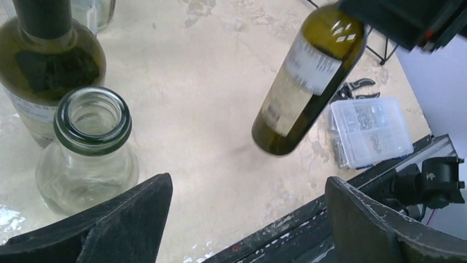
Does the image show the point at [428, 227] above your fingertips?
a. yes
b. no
b
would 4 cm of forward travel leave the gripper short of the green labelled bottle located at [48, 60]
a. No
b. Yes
b
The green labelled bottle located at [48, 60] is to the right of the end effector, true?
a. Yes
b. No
b
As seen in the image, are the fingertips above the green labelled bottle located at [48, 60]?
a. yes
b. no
b
